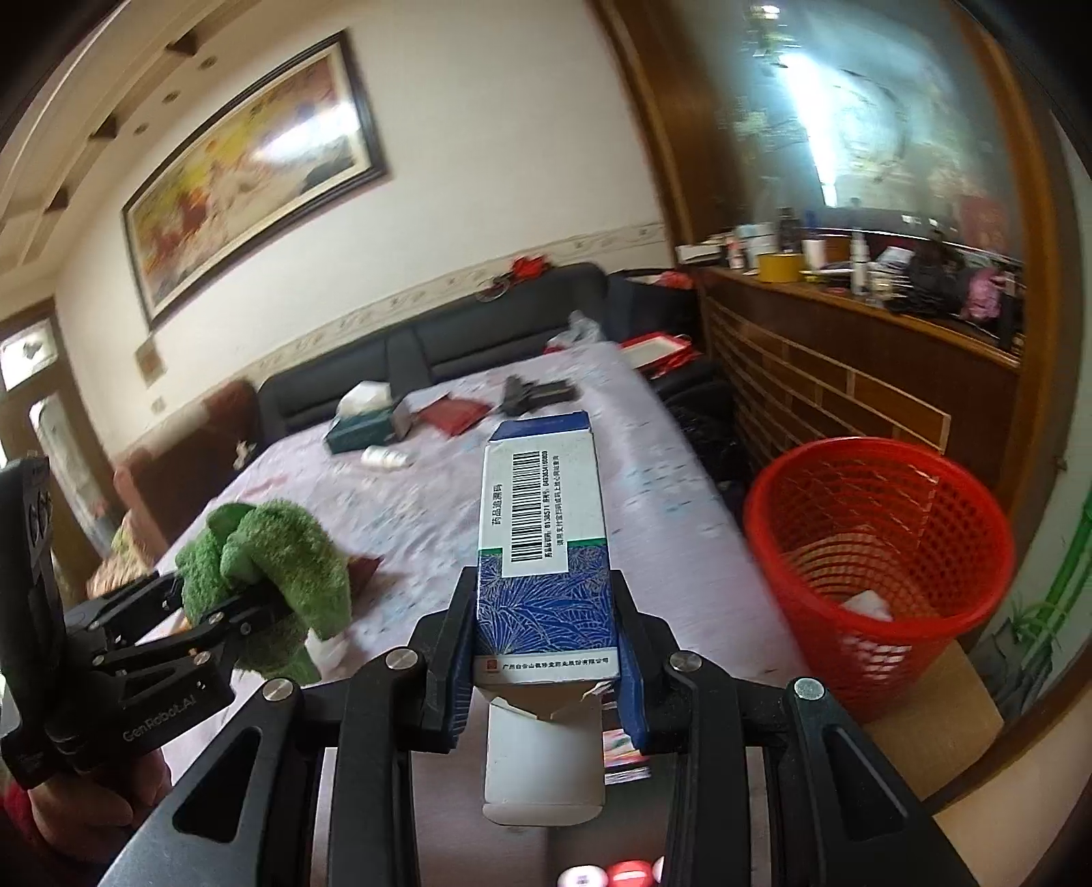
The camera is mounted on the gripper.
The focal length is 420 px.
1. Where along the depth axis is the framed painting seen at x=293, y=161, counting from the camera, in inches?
About 54.0 inches.
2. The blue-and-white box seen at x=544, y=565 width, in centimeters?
3.3 centimeters
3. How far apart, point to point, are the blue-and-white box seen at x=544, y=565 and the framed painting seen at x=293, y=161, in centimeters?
Around 234.4 centimeters.
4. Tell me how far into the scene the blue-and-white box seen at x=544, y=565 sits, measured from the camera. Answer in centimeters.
Roughly 10.2 centimeters from the viewpoint.
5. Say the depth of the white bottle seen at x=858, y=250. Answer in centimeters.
It's roughly 43.9 centimeters from the lens.
